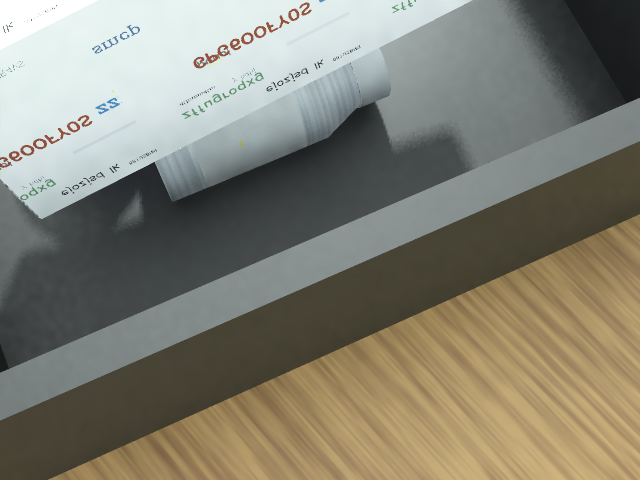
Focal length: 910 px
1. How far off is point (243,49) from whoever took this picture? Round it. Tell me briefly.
Around 0.28 meters.
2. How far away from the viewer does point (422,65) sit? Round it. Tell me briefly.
Somewhere near 0.39 meters.
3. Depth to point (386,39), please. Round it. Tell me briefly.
0.30 meters, roughly.
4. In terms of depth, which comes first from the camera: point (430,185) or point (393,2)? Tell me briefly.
point (393,2)
